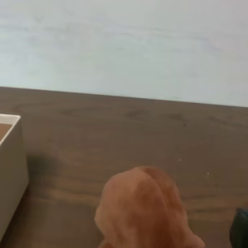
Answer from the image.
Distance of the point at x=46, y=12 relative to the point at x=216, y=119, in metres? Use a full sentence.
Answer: Measured in 3D, the distance from the point at x=216, y=119 to the point at x=46, y=12 is 0.409 metres.
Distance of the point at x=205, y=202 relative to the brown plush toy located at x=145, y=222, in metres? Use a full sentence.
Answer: Measured in 3D, the distance from the brown plush toy located at x=145, y=222 to the point at x=205, y=202 is 0.154 metres.
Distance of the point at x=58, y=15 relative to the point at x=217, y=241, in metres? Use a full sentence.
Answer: Measured in 3D, the distance from the point at x=217, y=241 to the point at x=58, y=15 is 0.486 metres.
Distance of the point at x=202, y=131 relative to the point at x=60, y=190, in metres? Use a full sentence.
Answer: Measured in 3D, the distance from the point at x=60, y=190 to the point at x=202, y=131 is 0.294 metres.
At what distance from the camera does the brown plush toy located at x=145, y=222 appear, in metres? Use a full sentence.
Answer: The brown plush toy located at x=145, y=222 lies at roughly 0.218 metres from the camera.
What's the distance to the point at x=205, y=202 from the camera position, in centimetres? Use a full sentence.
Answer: From where the picture was taken, the point at x=205, y=202 is about 34.5 centimetres away.
